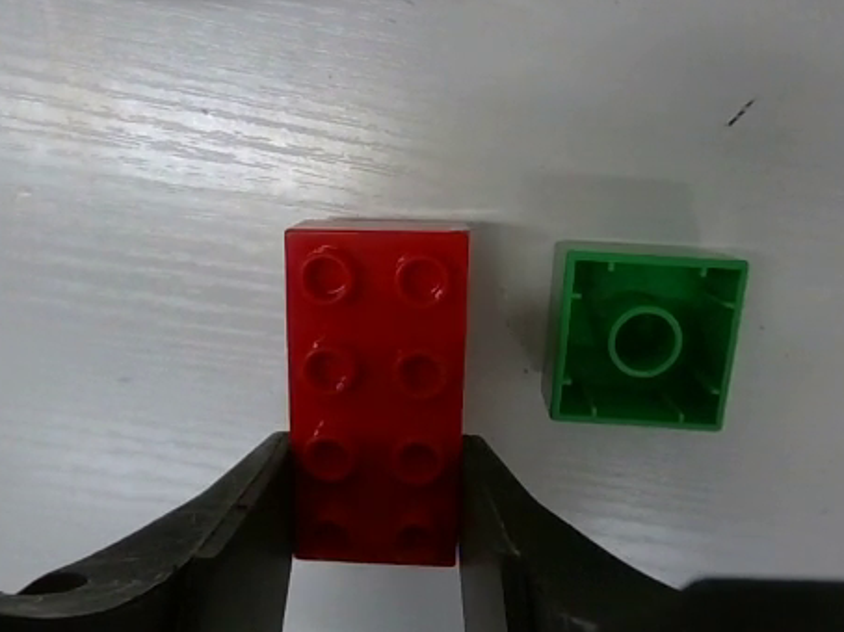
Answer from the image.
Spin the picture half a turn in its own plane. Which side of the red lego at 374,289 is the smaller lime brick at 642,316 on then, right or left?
Left.
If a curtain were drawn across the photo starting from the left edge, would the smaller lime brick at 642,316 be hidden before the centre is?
No.
